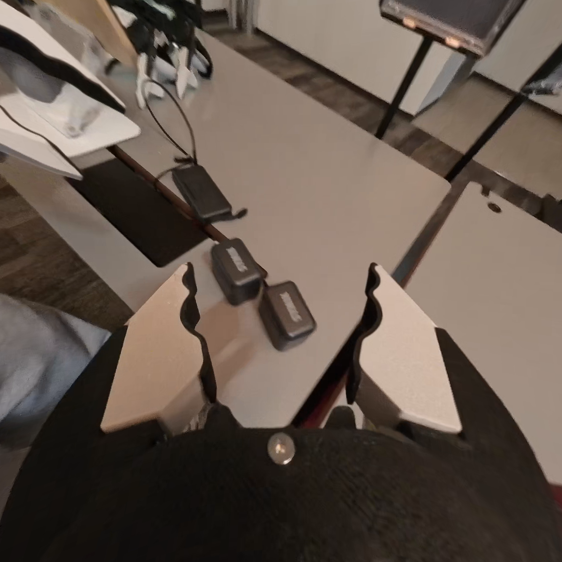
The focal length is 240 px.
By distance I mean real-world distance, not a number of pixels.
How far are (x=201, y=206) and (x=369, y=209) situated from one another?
0.34 meters

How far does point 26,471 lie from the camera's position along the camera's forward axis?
49 millimetres

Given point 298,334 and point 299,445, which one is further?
point 298,334

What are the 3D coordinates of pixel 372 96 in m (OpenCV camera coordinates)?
(1.017, -2.044, 2.650)

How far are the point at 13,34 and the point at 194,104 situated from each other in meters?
0.51

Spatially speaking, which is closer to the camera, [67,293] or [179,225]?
[179,225]

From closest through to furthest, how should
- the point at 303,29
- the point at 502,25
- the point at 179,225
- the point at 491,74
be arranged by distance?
the point at 179,225
the point at 502,25
the point at 303,29
the point at 491,74

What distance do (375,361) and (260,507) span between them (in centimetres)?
4.7

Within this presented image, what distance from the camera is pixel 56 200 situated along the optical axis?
0.38 m

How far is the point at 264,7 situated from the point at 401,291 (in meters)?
4.03

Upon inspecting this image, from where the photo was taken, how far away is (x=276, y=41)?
2.91m

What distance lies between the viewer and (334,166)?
0.57 meters

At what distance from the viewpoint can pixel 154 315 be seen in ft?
0.29

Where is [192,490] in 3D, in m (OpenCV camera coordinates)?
(-0.016, 0.038, 0.044)

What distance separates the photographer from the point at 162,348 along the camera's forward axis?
0.08 metres

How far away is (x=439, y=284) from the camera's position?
404 mm

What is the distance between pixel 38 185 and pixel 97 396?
1.654 feet

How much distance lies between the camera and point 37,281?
3.210 feet

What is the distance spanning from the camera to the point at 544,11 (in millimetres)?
3141

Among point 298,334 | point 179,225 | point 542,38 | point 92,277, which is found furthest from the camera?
point 542,38

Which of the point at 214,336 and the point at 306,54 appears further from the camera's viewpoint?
the point at 306,54

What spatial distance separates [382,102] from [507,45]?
9.035ft

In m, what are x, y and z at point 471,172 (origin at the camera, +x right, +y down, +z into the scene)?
(1.785, -1.020, 2.232)
